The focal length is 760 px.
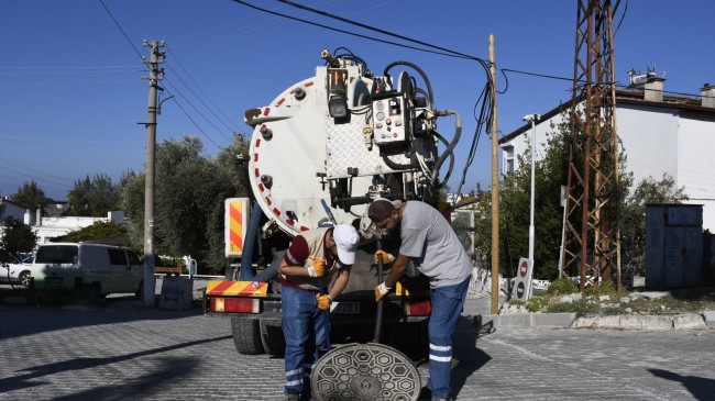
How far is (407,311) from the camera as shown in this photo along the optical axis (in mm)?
7461

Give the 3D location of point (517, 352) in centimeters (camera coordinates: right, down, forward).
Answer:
(219, 208, 1037)

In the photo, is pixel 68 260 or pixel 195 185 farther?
pixel 195 185

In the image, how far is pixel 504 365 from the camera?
352 inches

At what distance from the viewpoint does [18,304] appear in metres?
18.6

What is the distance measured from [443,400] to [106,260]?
56.7 ft

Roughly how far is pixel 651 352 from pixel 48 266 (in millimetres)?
15893

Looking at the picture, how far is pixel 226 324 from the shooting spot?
1438cm

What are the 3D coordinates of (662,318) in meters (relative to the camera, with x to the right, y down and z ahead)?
(5.30, 2.04, 13.13)

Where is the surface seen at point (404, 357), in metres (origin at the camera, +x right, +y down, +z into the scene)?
(0.39, 1.30, 6.25)

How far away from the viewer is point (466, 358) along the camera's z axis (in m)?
9.55

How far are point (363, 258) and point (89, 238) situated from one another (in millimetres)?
45014

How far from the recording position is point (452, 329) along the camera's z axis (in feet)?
21.3

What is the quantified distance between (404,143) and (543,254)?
1951 cm

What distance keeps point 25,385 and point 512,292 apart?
14.7 meters

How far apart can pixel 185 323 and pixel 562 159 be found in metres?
15.1

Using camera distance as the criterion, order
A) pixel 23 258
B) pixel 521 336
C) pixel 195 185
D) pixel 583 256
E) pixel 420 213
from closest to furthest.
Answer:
pixel 420 213 → pixel 521 336 → pixel 583 256 → pixel 195 185 → pixel 23 258

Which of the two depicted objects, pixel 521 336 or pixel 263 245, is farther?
pixel 521 336

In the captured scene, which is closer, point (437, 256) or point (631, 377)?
point (437, 256)

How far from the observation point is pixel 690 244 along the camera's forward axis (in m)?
19.7

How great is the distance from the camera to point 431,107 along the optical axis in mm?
8734

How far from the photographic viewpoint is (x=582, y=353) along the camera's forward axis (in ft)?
33.3

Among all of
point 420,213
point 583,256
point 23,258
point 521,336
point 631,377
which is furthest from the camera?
point 23,258
